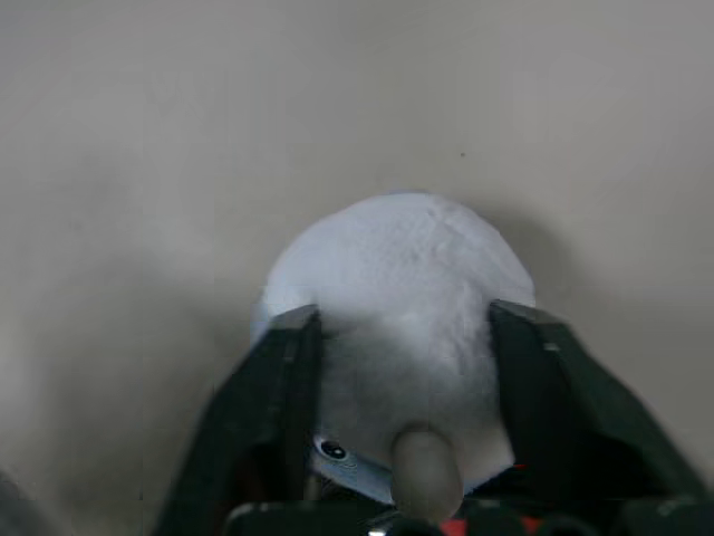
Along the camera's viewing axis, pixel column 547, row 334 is 8 cm out.
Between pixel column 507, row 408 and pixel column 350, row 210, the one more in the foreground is pixel column 507, row 408.
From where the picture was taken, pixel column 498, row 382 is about 9 cm away.
